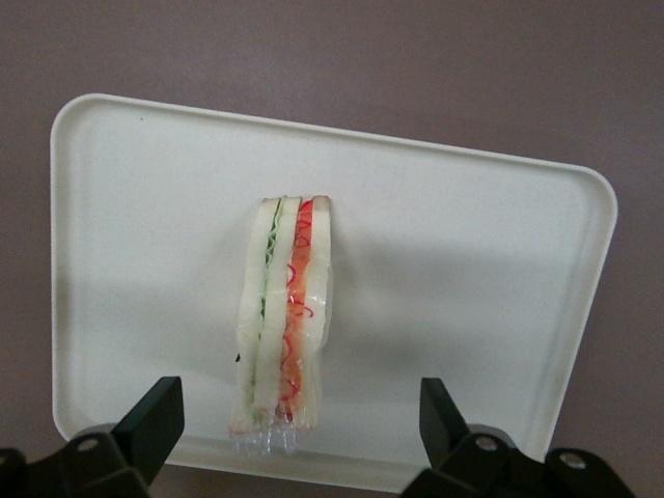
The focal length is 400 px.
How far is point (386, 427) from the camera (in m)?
0.314
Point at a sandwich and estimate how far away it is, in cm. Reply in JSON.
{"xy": [286, 322], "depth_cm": 21.7}
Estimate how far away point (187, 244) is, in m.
0.285
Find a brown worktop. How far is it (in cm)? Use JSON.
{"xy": [415, 62], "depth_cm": 25.9}
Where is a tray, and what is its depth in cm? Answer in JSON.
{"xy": [498, 239], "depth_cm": 28.2}
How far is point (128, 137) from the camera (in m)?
0.270
